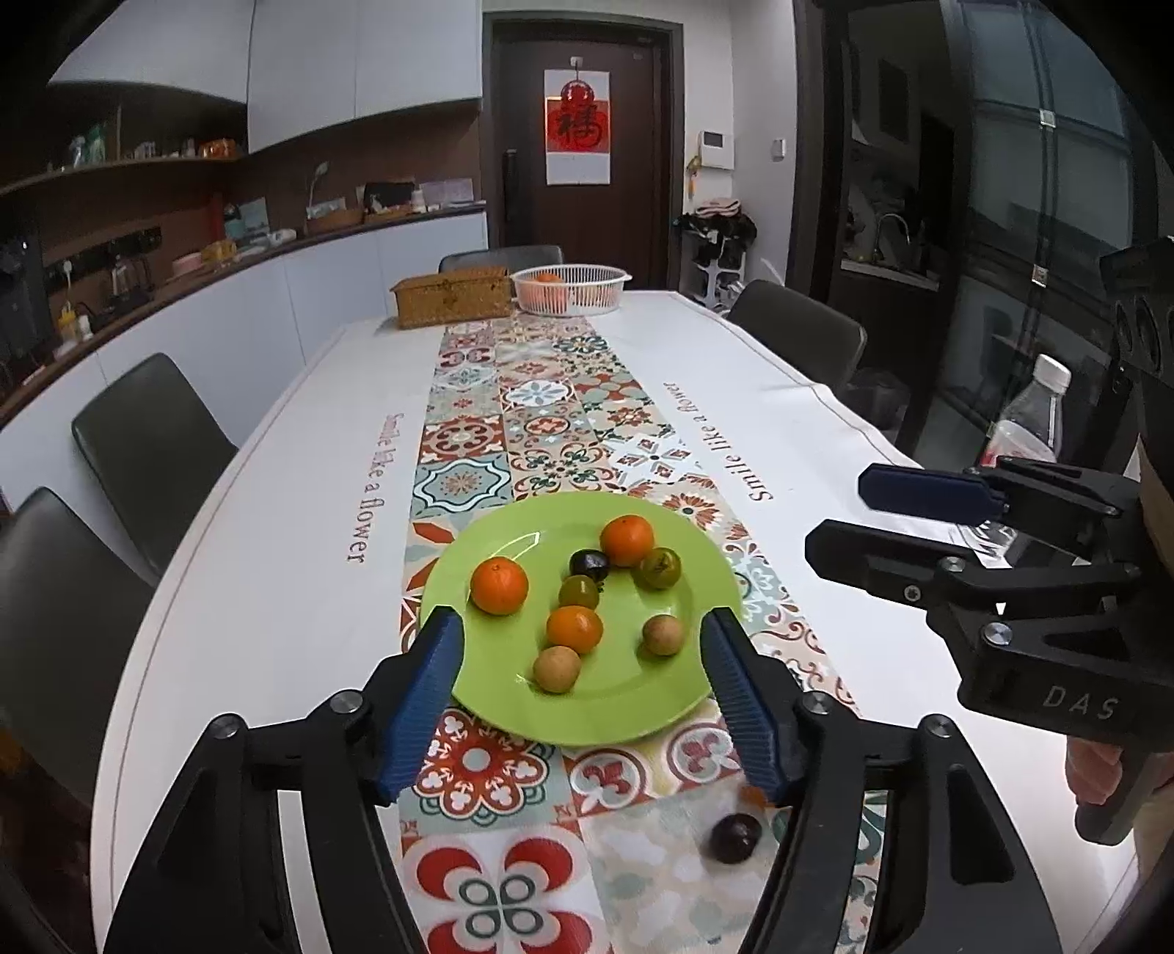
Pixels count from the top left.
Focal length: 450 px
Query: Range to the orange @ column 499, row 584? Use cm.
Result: 28.8 centimeters
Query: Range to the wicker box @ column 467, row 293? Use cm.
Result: 86.3 centimeters
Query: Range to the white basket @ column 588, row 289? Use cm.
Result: 84.8 centimeters
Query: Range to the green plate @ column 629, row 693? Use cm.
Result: 24.6 centimeters
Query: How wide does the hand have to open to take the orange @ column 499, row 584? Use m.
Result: 0.038 meters
